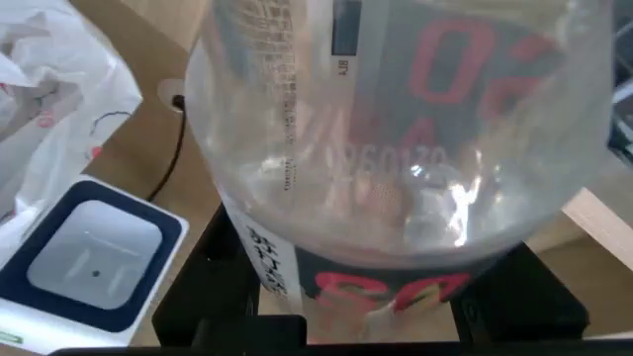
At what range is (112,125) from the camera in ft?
0.797

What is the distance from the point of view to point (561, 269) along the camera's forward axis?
44.9 centimetres

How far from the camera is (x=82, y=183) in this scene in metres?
0.207
